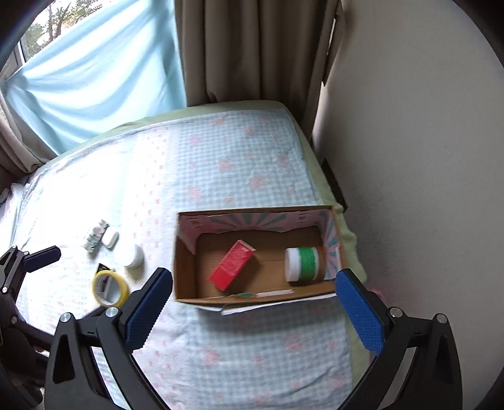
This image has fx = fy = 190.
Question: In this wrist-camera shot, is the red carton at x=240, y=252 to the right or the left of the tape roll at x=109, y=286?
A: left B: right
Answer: B

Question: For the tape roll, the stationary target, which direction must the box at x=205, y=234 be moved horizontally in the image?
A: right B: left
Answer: B

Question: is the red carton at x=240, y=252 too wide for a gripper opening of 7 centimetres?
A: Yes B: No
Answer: B

